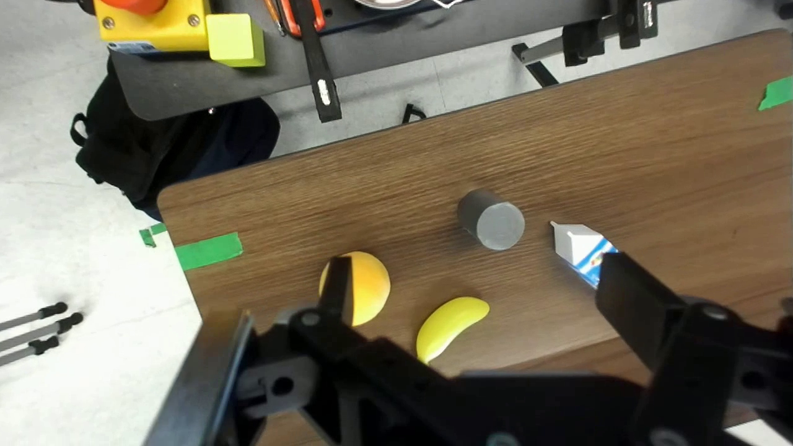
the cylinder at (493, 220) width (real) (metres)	0.041
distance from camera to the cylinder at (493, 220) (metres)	0.397
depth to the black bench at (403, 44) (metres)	0.397
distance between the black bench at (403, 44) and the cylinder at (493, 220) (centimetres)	17.3
